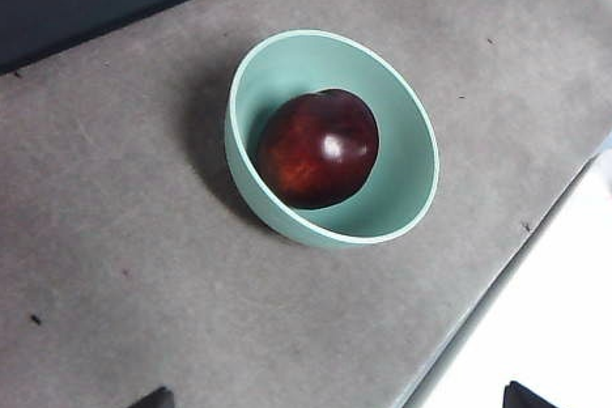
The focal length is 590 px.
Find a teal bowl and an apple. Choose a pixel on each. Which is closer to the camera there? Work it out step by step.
Teal bowl: pixel (292, 64), depth ≈ 33.0 cm
Apple: pixel (318, 145), depth ≈ 29.5 cm
Compare the depths: 29.5 < 33.0
Closer to the camera: apple
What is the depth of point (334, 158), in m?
0.298
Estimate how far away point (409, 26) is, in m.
0.440
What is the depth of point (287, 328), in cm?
31.6
